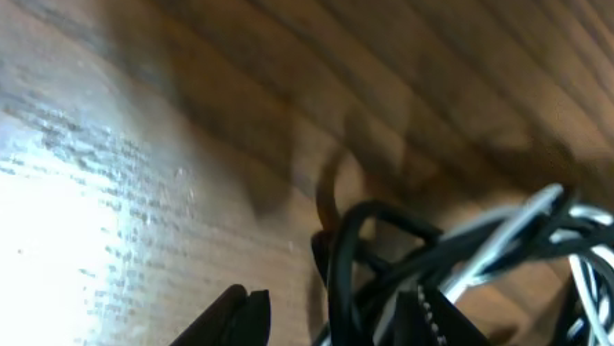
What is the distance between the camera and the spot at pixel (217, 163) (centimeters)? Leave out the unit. 10.2
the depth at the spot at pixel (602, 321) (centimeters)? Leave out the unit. 14.9
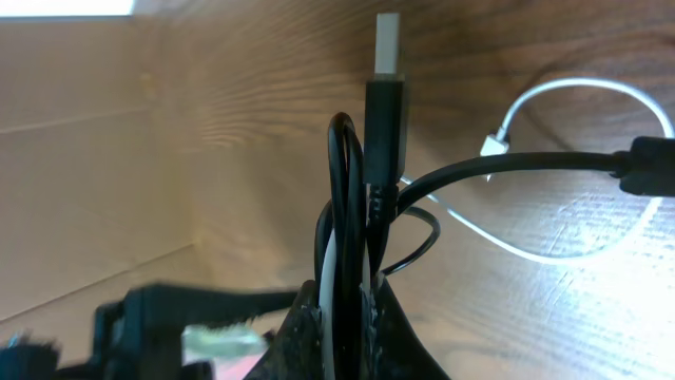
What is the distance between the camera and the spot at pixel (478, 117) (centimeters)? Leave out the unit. 21.5
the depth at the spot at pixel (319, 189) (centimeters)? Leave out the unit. 38.7
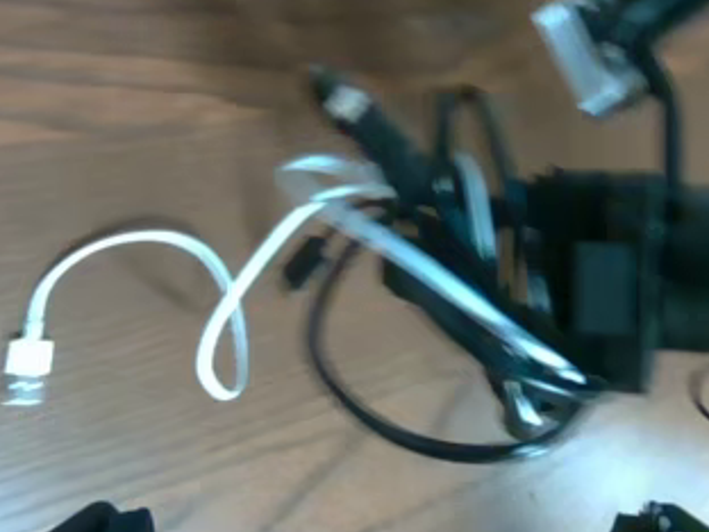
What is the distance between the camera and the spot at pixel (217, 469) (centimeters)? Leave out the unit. 36.8
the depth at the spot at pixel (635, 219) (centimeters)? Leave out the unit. 20.7
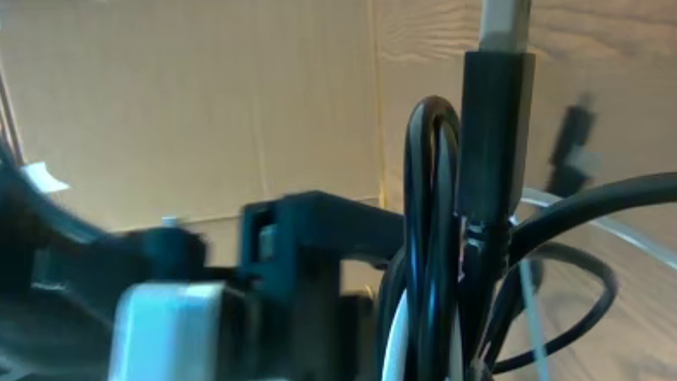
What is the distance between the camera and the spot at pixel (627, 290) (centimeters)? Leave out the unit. 36.6
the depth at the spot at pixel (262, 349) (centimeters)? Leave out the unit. 19.6
